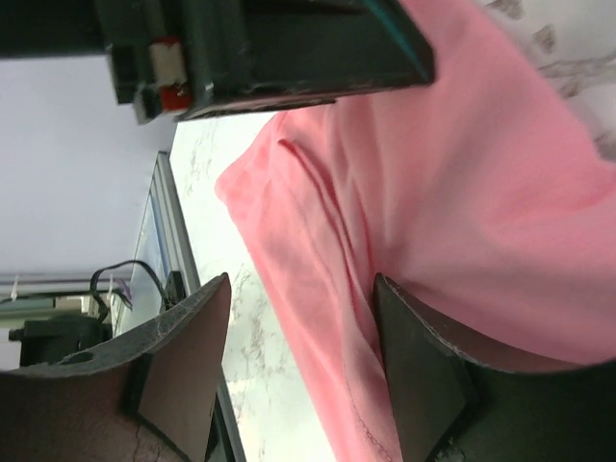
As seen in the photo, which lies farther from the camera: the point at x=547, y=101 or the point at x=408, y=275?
The point at x=408, y=275.
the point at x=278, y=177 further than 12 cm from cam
Yes.
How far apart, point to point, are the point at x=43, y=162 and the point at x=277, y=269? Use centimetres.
Around 47.4 cm.
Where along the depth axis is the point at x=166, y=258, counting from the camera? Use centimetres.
Around 49.5 cm.
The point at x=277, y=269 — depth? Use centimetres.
Around 20.9 cm.
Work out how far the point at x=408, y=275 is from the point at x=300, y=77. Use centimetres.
Around 8.3 cm.
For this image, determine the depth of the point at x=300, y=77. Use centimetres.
Around 10.0 cm.
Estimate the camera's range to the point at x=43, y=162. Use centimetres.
Around 51.2 cm.
